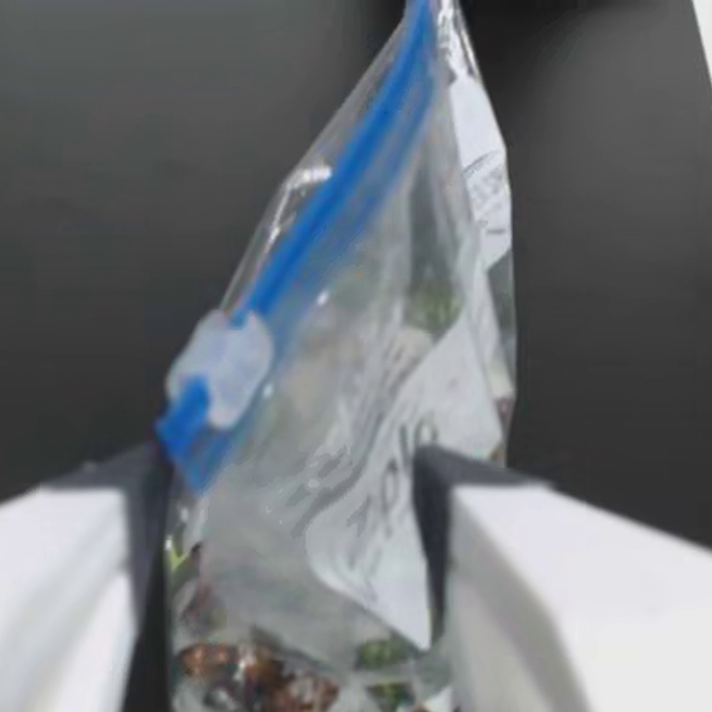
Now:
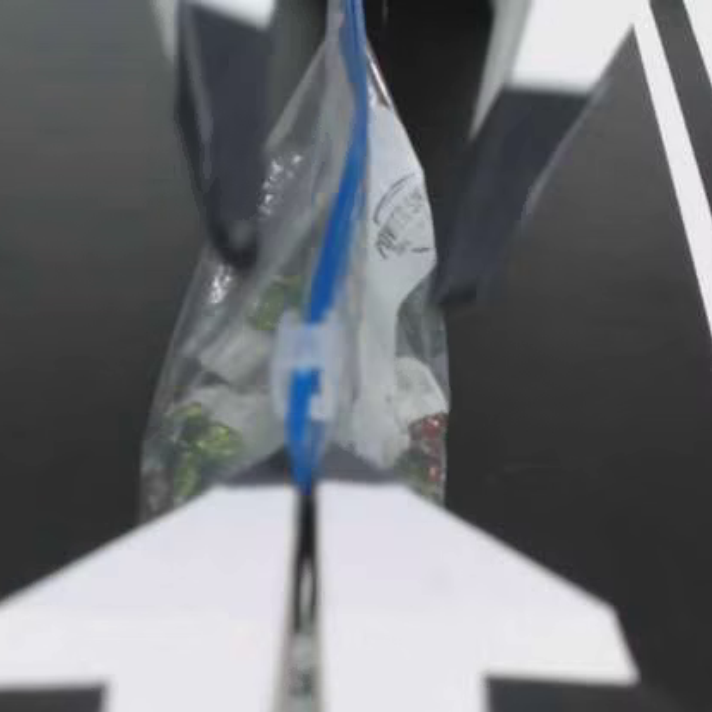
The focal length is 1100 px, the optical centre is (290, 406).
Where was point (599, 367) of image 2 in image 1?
[653, 362]
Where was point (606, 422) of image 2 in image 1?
[659, 418]
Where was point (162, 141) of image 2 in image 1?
[214, 104]
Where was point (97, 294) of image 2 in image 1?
[141, 254]
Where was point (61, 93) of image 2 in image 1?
[112, 49]
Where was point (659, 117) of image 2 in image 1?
out of view
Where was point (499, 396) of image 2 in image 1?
[550, 384]
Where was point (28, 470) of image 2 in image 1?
[64, 427]
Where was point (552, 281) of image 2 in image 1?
[608, 272]
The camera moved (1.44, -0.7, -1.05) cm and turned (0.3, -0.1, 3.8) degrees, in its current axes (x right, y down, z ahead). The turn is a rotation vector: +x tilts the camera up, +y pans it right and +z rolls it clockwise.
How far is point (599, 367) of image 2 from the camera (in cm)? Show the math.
Same point in image 1: (653, 362)
Lens distortion: small
Without the rotation = (653, 362) rotated by (-0.3, 0.1, -3.8) degrees = (652, 344)
Disparity in x = 652 - 599 = 53 px
Pixels from centre = 652 - 290 = 362 px
Depth = (focal length * move right - pixels from centre * move ahead) / disparity = (1100 * 1.44 - 362 * (-1.05)) / 53 = (1584 - (-380.1)) / 53 = 1964.1 / 53 = 37.1 cm
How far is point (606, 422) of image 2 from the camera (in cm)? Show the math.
Same point in image 1: (659, 418)
Lens distortion: small
Without the rotation = (659, 418) rotated by (-0.3, 0.1, -3.8) degrees = (661, 399)
Disparity in x = 661 - 606 = 55 px
Pixels from centre = 661 - 290 = 371 px
Depth = (focal length * move right - pixels from centre * move ahead) / disparity = (1100 * 1.44 - 371 * (-1.05)) / 55 = (1584 - (-389.55)) / 55 = 1973.55 / 55 = 35.9 cm
